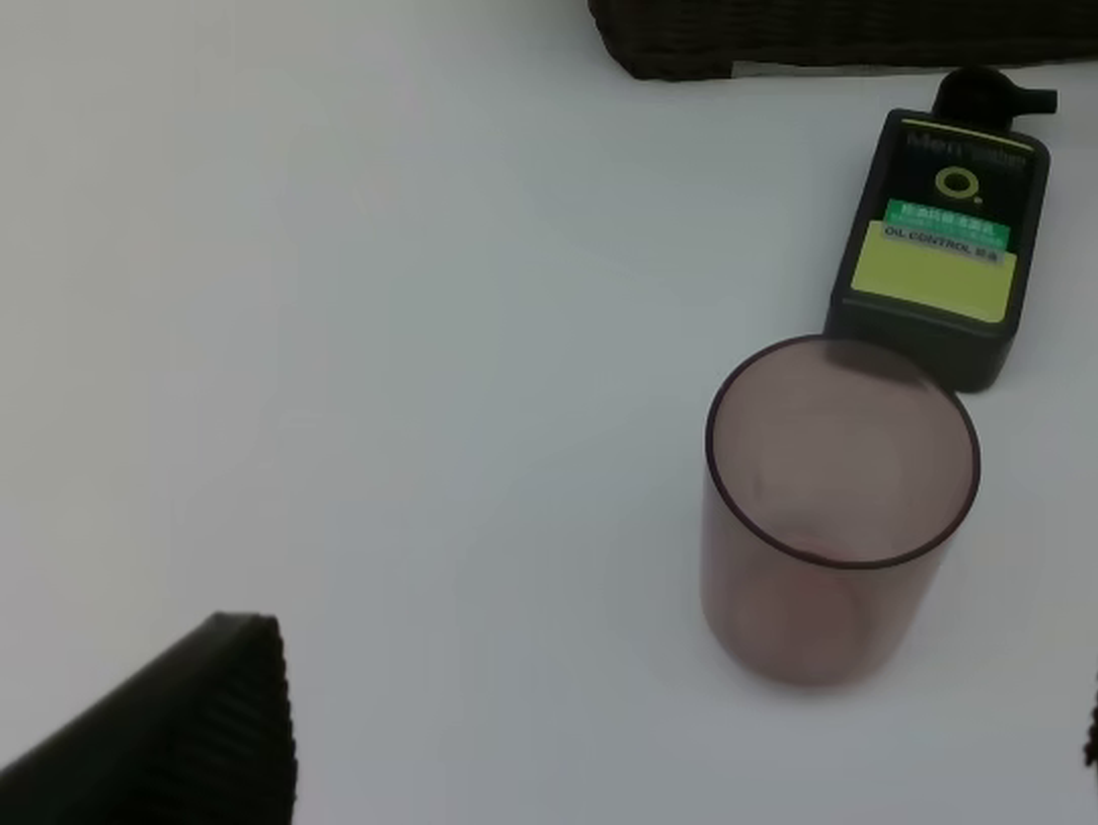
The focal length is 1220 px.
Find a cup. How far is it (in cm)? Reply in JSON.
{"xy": [843, 511], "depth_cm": 38.1}
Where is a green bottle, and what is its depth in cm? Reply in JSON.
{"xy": [943, 248], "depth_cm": 43.3}
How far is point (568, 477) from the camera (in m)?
0.420
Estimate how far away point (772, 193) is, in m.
0.500
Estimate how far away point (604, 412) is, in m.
0.436
